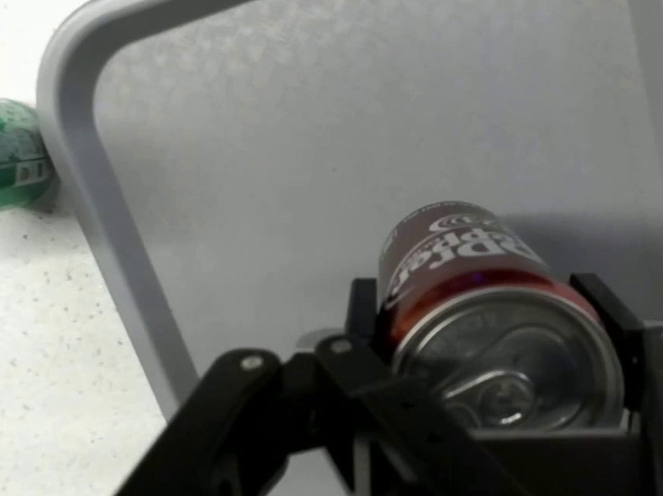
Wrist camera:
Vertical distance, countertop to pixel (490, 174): 0.0 cm
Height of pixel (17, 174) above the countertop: 3.6 cm
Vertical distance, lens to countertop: 28.7 cm
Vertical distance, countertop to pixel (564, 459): 20.8 cm
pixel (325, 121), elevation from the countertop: 0.0 cm
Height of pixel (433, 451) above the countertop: 21.5 cm
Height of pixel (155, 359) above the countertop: 1.8 cm
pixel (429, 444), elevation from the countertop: 21.3 cm
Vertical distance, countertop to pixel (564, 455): 20.7 cm
